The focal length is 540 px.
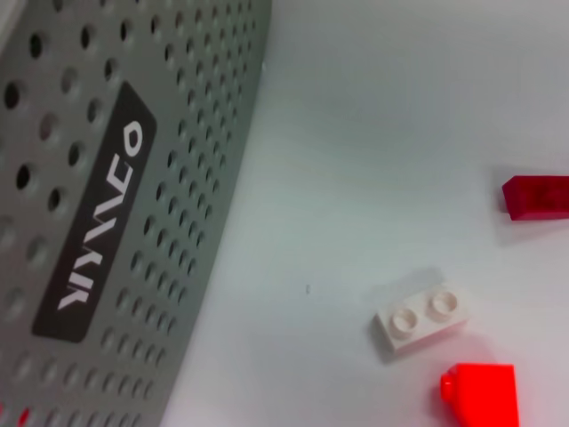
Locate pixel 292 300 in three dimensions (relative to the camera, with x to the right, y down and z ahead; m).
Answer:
(0.005, 0.033, 0.215)

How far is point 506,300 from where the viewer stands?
0.21m

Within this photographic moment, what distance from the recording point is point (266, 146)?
240mm

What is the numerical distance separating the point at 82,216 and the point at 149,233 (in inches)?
1.33

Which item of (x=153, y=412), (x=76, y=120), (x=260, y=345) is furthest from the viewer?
(x=260, y=345)

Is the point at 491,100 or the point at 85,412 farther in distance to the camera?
the point at 491,100

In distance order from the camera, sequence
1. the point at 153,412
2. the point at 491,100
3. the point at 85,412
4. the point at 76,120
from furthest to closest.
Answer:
the point at 491,100
the point at 153,412
the point at 85,412
the point at 76,120

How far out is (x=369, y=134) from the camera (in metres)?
0.24

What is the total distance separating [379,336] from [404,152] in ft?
0.26

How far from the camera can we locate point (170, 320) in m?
0.17

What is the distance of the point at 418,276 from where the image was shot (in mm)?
213

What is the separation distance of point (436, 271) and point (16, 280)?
0.517ft

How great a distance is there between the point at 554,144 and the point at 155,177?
169 millimetres

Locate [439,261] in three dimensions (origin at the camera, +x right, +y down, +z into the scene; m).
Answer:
(0.063, 0.017, 0.214)

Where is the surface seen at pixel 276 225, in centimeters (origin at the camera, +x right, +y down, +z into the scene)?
(-0.1, 0.3, 22.6)

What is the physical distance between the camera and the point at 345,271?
0.710ft

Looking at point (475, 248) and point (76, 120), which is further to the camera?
point (475, 248)

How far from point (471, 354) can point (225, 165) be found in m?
0.12

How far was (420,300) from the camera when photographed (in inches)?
7.91

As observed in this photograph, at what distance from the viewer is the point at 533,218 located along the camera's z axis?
0.21 meters

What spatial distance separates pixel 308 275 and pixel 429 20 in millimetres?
133

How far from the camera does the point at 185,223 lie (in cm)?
17.1

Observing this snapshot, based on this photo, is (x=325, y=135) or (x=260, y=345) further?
(x=325, y=135)
